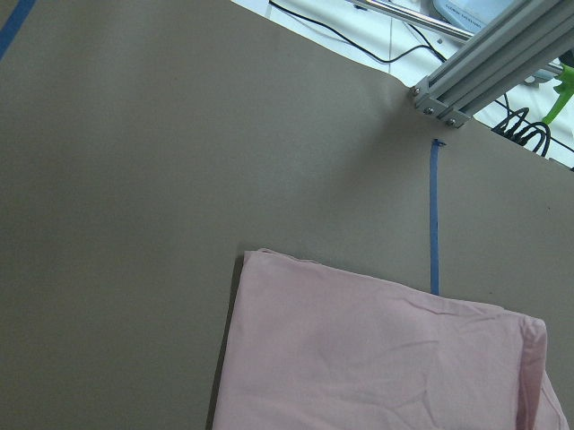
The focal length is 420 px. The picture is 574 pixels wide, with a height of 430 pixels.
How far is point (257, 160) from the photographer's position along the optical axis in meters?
0.36

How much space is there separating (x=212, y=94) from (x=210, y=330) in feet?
0.65

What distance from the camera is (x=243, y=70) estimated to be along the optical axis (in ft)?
1.27

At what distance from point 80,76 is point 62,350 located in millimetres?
200

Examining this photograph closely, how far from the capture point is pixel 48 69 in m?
0.31

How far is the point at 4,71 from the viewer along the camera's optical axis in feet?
0.97

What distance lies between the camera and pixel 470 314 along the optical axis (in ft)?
1.31

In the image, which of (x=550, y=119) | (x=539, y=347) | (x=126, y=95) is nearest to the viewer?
(x=126, y=95)

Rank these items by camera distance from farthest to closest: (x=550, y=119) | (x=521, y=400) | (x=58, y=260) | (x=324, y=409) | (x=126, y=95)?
(x=550, y=119), (x=521, y=400), (x=126, y=95), (x=324, y=409), (x=58, y=260)

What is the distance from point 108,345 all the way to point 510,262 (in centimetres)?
40.1

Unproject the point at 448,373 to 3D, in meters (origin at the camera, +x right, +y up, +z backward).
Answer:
(0.141, -0.136, -0.365)

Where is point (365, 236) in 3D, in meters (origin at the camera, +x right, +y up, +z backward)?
(0.071, -0.018, -0.379)

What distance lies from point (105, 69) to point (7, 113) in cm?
7.9

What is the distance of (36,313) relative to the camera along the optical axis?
253mm

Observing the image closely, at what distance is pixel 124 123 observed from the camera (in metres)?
0.32

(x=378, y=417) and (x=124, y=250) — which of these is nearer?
(x=124, y=250)

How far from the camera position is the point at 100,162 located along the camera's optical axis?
301 millimetres

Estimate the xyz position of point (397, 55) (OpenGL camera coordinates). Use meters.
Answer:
(0.177, 0.260, -0.671)

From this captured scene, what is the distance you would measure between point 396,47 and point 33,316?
635 mm

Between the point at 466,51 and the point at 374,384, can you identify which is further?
the point at 466,51

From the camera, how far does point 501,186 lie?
0.49 meters

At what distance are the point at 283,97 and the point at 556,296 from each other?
0.37m

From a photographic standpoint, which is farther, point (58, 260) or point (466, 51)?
point (466, 51)
